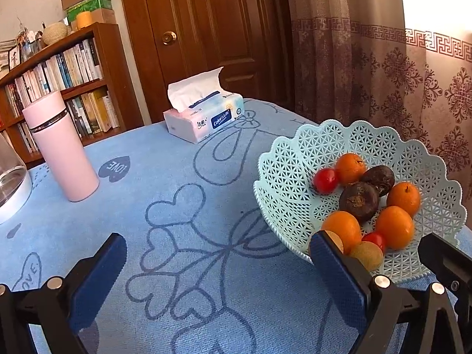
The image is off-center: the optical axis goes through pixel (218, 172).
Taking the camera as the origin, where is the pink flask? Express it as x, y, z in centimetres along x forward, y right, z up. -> (24.0, -22.4, 6.2)
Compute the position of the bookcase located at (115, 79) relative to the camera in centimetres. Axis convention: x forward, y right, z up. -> (93.9, -47.8, 41.2)
